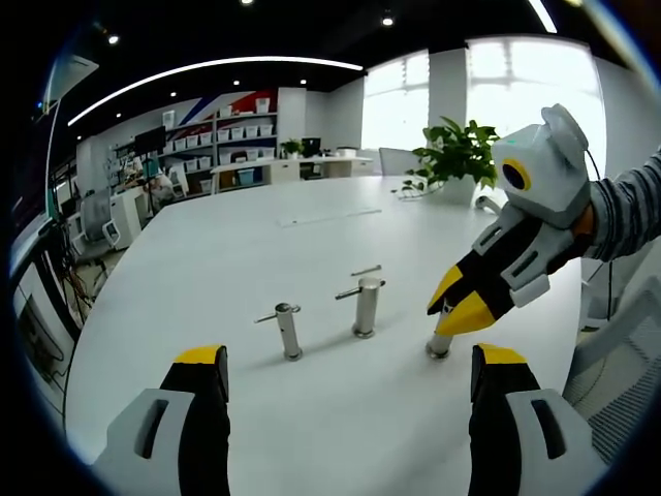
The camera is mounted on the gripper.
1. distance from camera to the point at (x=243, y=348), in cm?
about 19.2 centimeters
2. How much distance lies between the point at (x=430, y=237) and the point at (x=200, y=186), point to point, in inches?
about 203.5 inches
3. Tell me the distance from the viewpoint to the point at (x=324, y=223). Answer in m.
about 0.516 meters
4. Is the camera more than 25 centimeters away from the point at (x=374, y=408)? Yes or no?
no
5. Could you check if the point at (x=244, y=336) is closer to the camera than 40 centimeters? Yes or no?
yes
